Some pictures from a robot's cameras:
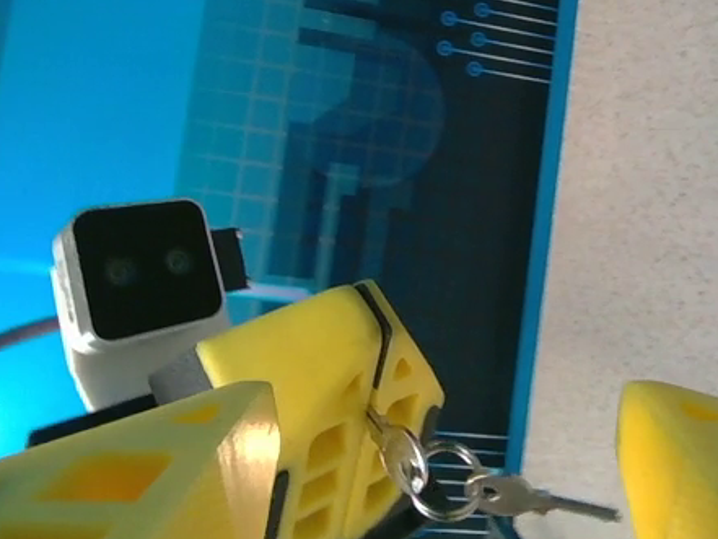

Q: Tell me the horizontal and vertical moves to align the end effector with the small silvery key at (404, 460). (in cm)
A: 0.9 cm left, 4.6 cm down
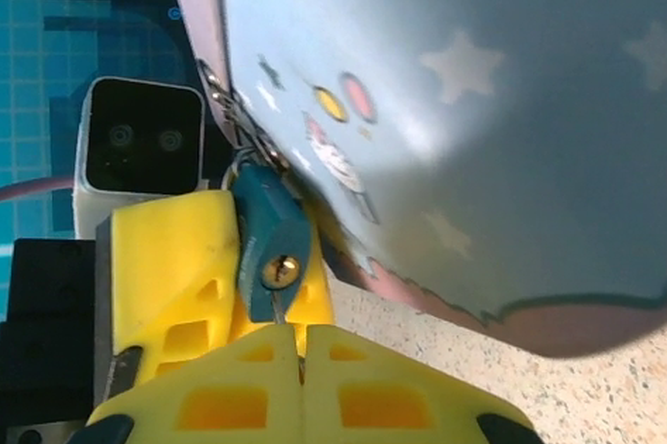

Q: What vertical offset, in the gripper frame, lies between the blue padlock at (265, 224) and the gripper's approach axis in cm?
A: 0.8 cm up
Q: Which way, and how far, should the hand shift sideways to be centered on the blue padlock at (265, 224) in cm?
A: 0.8 cm left
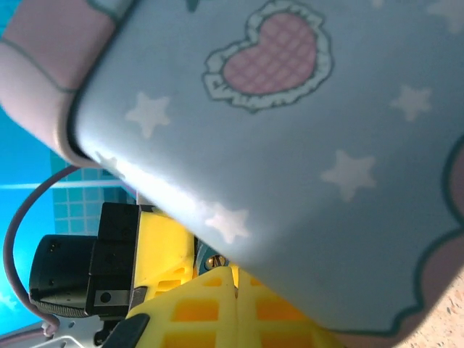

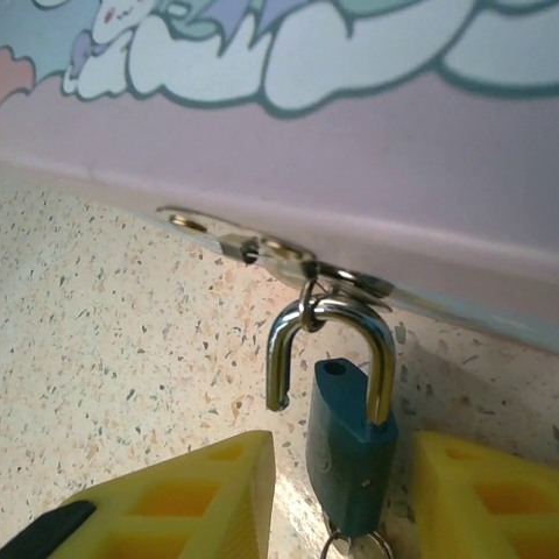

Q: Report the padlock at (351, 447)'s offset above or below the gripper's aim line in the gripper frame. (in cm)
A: 1.1 cm up
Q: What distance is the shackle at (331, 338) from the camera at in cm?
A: 11.7 cm
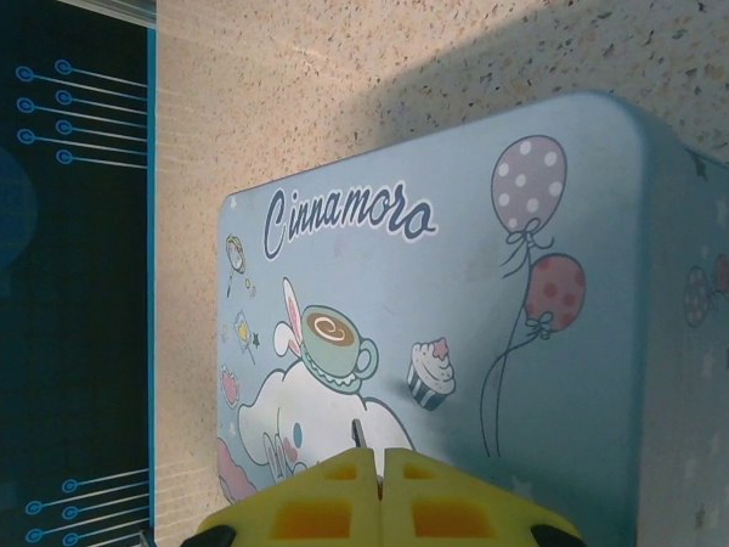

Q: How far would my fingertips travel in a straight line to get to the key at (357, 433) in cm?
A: 2.8 cm
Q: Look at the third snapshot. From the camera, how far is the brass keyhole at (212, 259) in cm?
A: 11.4 cm
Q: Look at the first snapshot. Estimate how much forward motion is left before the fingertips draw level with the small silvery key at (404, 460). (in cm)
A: 2.9 cm
